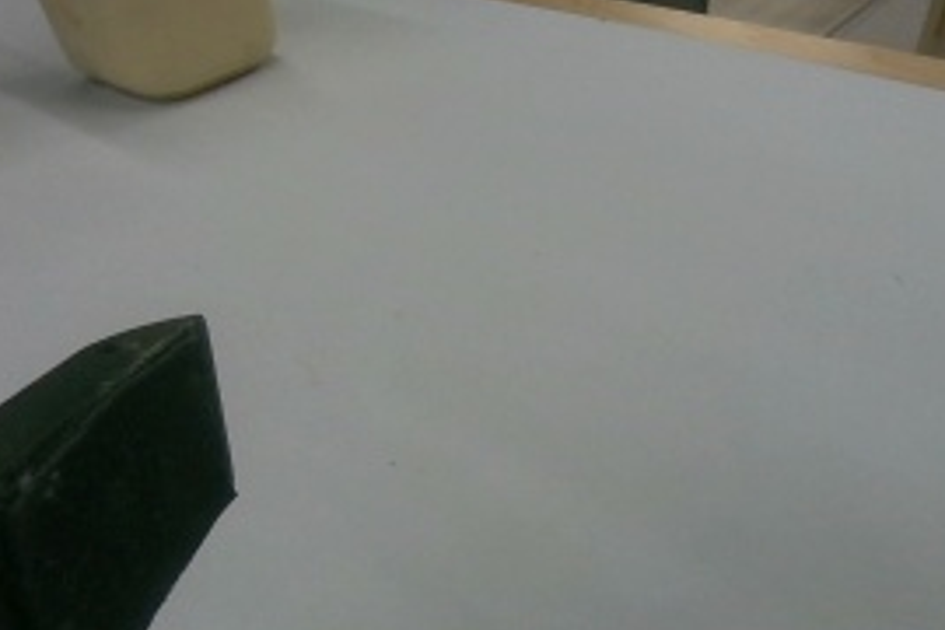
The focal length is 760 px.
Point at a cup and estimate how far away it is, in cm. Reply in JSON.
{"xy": [159, 8], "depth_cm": 32.8}
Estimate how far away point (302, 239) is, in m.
0.266
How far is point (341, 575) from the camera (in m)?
0.164
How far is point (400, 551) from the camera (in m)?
0.169
